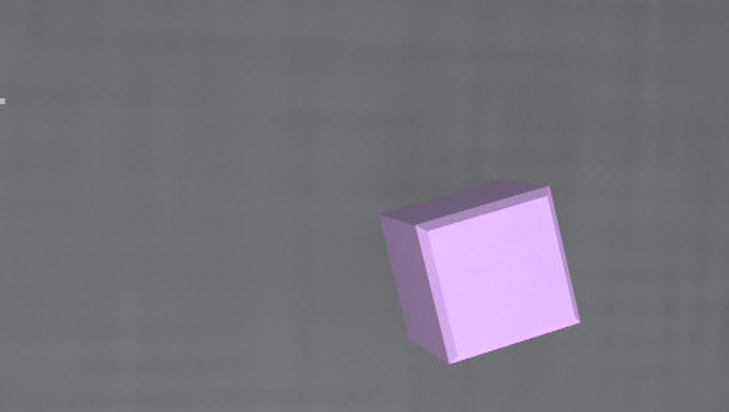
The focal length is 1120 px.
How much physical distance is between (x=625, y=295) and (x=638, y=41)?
35mm

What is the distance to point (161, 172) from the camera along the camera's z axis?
0.461 ft

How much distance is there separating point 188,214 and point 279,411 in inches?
1.13

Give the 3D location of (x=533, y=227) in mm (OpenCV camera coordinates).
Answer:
(20, 3, 136)

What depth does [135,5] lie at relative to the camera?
13.8cm

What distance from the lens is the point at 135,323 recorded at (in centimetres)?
14.1

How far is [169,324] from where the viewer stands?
0.14 m

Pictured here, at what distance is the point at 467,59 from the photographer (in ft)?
0.49

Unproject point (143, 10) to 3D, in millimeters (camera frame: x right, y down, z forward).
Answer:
(-27, -24, 139)

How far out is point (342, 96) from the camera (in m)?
0.15

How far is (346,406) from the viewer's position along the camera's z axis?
149 millimetres

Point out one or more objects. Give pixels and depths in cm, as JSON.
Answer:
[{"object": "cube", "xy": [480, 268], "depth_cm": 13.4}]

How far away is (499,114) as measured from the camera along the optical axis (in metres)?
0.15
